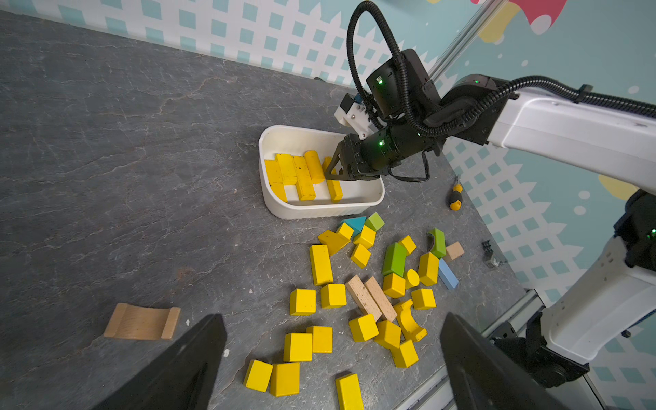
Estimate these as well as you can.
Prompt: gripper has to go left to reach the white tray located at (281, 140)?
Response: yes

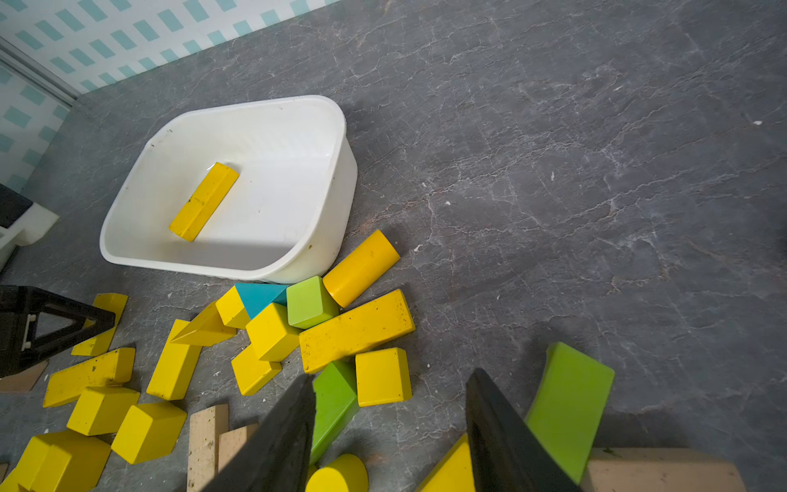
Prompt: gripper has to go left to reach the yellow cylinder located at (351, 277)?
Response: yes

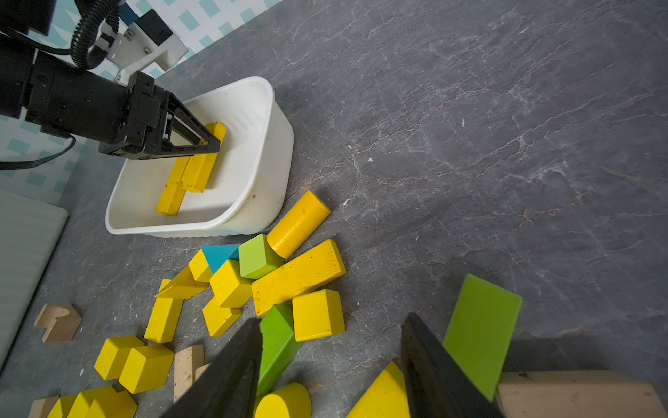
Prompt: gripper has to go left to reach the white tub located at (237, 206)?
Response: yes

